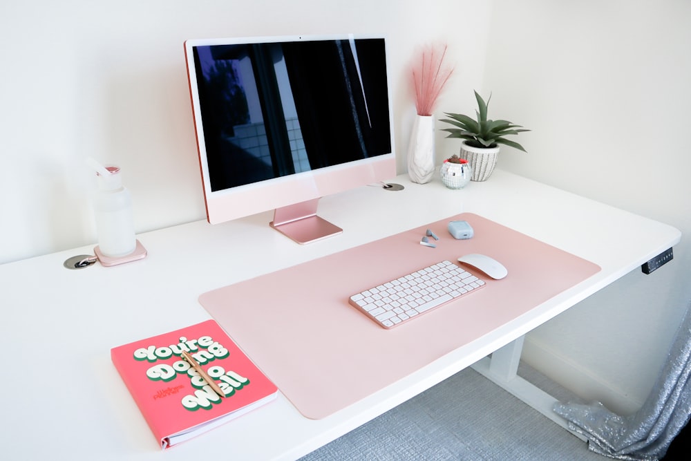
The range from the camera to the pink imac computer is 1.77 m.
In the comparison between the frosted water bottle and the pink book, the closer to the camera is the pink book.
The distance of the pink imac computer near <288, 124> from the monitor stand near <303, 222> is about 0.29 m.
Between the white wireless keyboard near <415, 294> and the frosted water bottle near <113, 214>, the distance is 0.69 m.
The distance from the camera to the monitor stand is 1.95 m.
